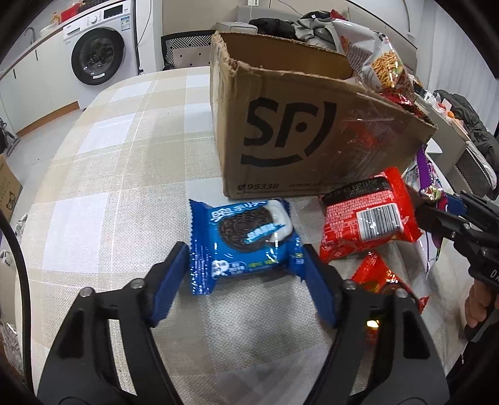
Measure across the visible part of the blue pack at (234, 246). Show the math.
Actual size ≈ 7.0 cm
Opposite edges: (190, 247), (300, 245)
Size in pixels = √((300 − 190)² + (247 − 245)²) = 110 px
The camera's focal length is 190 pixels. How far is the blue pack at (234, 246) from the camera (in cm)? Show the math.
Distance from the camera = focal length × actual size ÷ size in pixels = 190 × 7.0 ÷ 110 = 12.1 cm
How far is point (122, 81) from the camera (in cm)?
36.9
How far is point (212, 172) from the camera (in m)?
0.179
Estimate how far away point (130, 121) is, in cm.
23.5
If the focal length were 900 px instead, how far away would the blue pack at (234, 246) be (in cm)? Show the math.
Distance from the camera = focal length × actual size ÷ size in pixels = 900 × 7.0 ÷ 110 = 57.3 cm
